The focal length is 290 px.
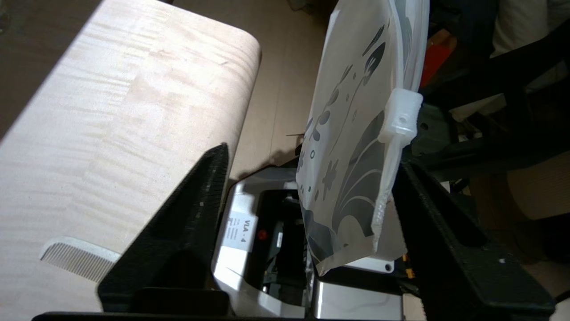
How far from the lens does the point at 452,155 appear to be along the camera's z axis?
0.248 metres

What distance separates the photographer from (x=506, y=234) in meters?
1.273

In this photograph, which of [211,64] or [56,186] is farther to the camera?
[211,64]

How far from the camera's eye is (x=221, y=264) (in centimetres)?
70.3

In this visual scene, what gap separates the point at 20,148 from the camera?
269mm

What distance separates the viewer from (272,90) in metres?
1.313

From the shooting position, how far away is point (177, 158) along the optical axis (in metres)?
0.307

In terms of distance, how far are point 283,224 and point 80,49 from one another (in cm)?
60.4

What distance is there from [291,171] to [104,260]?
659 mm

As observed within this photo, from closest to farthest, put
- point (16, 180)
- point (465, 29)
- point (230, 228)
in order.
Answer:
point (16, 180) → point (230, 228) → point (465, 29)

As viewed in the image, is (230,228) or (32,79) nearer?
(32,79)

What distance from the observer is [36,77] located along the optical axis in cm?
29.9

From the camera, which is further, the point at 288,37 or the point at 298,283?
the point at 288,37

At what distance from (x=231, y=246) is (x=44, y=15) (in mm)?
560

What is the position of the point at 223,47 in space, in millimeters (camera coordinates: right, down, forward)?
(-81, -153, 382)

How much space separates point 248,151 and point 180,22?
81.7 cm

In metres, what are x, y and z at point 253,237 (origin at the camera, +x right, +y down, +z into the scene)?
(-0.083, 0.187, 0.751)

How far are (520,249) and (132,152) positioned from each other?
5.136 ft

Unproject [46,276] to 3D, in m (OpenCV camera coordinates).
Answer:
(-0.192, 0.090, 0.235)

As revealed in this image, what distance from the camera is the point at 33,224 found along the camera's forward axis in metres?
0.247

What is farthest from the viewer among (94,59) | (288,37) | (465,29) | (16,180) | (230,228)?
(288,37)

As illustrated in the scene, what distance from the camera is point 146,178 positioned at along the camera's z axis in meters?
0.290

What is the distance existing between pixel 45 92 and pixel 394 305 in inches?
20.06
